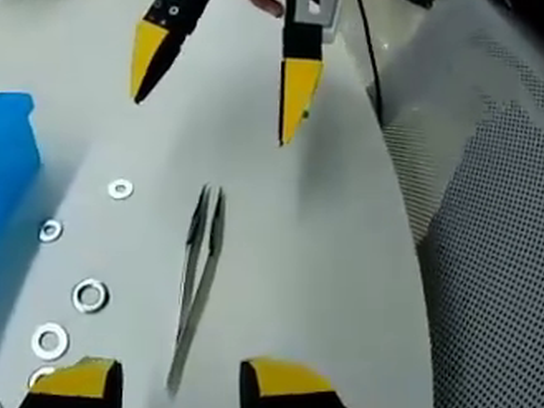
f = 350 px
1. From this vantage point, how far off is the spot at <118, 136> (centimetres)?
I'd estimate 23.3 centimetres.
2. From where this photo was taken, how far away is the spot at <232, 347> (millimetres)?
It's roughly 158 millimetres from the lens.
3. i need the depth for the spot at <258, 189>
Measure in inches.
Depth: 8.9 inches.
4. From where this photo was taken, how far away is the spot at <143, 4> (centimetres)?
It's 42.1 centimetres away.
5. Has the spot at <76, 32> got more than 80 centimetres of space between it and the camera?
No
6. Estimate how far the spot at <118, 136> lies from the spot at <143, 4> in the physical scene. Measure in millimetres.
Best guess: 312 millimetres.
